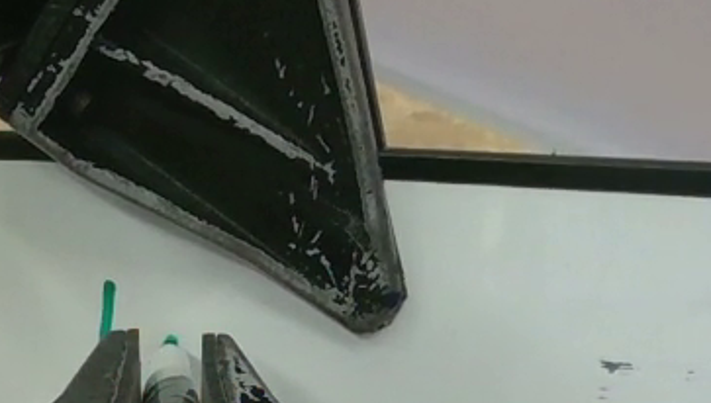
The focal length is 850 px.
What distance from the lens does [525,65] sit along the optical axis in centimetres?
61.6

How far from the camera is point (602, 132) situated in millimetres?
608

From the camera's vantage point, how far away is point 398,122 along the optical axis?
0.624 m

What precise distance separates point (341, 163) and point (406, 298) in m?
0.032

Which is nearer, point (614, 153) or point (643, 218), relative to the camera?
point (643, 218)

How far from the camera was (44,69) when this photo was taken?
13.9cm

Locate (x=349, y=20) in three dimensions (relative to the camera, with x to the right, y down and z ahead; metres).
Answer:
(-0.002, -0.031, 0.151)

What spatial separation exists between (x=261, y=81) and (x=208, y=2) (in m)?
0.017

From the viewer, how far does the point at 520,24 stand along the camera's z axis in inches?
23.69

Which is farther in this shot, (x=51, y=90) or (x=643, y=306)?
(x=643, y=306)

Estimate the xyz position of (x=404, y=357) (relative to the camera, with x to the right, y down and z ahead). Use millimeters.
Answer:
(9, 31, 175)

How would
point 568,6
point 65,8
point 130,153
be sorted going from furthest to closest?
1. point 568,6
2. point 130,153
3. point 65,8

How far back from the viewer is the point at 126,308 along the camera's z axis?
0.578 ft

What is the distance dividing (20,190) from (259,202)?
5.6 cm

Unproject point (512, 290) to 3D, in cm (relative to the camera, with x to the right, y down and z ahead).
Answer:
(2.9, 1.7, 17.2)

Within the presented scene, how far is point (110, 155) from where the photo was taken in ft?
0.510

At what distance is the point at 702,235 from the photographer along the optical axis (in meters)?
0.169

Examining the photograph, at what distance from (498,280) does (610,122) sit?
0.455m

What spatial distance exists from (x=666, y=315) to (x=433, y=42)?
1.647ft

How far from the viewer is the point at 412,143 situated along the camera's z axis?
60.6cm

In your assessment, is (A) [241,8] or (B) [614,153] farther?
(B) [614,153]

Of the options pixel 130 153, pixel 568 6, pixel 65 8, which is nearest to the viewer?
pixel 65 8

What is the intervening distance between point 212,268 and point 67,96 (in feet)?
0.157
